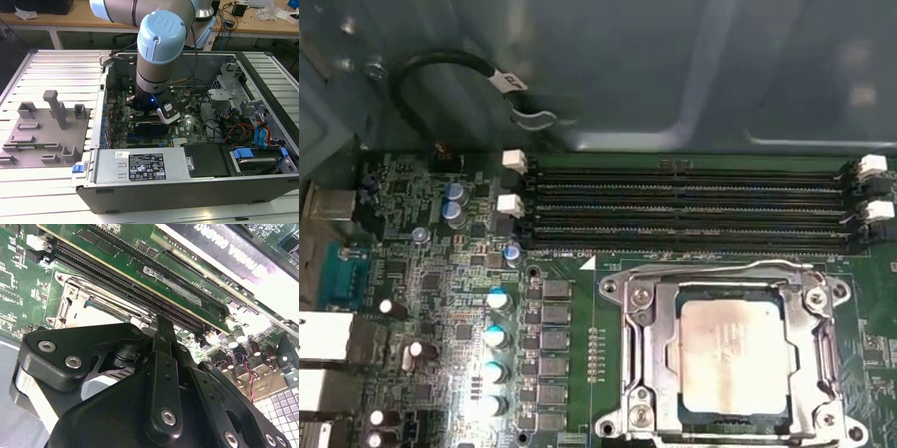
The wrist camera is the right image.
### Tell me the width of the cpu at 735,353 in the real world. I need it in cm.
4.5

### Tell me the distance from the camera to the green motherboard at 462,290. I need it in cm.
19.5

